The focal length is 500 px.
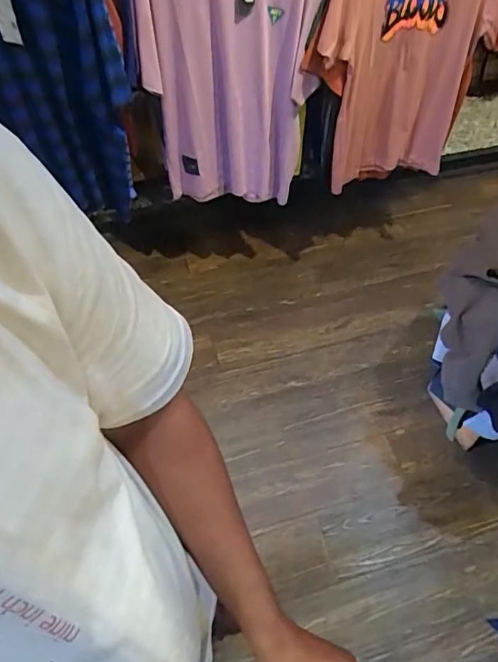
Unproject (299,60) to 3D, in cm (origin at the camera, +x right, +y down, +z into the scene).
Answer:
(13.8, -72.0, 133.6)

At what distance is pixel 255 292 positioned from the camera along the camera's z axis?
1.888 meters

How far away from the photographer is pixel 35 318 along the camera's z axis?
0.901 feet

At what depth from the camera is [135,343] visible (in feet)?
1.238

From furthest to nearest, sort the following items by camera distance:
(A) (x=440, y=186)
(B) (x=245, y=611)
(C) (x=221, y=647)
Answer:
(A) (x=440, y=186)
(C) (x=221, y=647)
(B) (x=245, y=611)

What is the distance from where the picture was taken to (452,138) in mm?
2052

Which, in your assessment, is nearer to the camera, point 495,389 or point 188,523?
point 188,523

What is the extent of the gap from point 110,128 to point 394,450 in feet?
4.160

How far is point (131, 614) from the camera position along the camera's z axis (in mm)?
333

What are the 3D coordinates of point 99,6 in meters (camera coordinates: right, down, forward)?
(-0.358, -0.787, 1.240)

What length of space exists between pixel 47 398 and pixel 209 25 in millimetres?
1360

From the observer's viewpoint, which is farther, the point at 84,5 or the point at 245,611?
the point at 84,5

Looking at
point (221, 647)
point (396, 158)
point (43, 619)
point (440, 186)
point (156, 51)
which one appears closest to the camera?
point (43, 619)

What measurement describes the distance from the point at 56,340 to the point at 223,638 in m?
1.192

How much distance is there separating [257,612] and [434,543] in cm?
109.3

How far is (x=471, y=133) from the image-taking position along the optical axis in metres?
2.094

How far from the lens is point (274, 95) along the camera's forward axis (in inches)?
56.63

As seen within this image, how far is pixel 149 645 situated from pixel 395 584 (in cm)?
117.2

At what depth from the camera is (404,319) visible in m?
1.772

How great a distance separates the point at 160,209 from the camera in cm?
212.8

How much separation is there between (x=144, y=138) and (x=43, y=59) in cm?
46.7

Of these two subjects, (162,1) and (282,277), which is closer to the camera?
(162,1)

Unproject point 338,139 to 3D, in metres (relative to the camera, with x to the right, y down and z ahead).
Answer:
(0.270, -0.568, 1.481)
